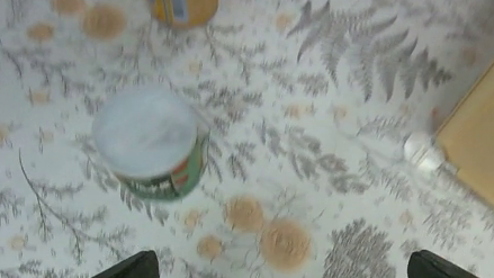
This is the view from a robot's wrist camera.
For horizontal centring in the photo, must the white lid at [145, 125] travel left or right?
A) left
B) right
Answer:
B)
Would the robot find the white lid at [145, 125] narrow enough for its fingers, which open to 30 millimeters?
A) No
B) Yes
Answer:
A)
